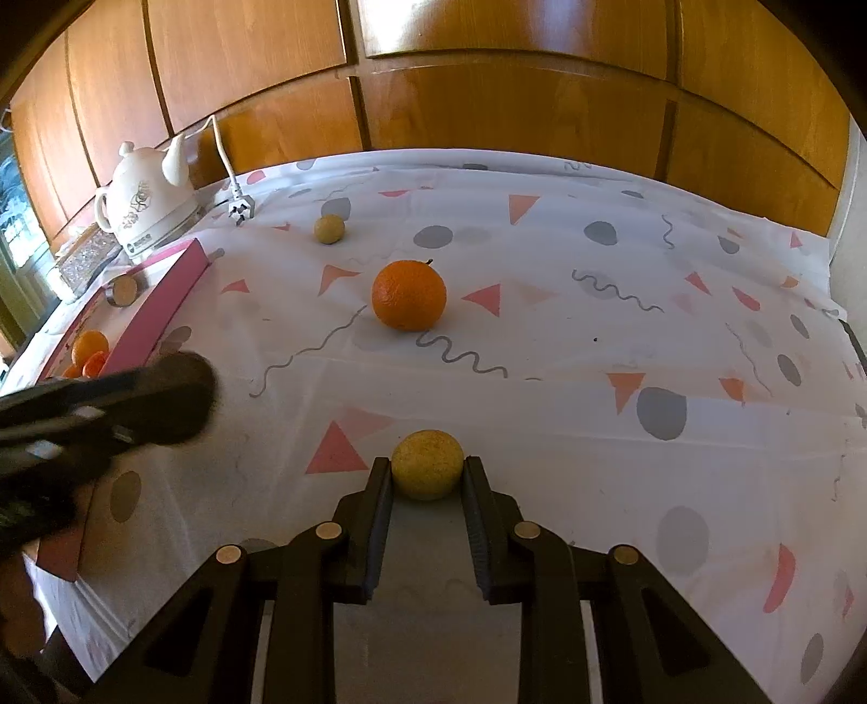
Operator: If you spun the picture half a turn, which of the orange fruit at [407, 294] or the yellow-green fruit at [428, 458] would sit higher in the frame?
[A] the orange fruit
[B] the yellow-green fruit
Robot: B
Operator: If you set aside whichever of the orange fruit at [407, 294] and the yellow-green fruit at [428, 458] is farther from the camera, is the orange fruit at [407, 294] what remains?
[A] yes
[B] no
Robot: B
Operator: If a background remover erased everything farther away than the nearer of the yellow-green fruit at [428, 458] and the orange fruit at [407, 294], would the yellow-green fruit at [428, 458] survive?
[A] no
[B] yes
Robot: B
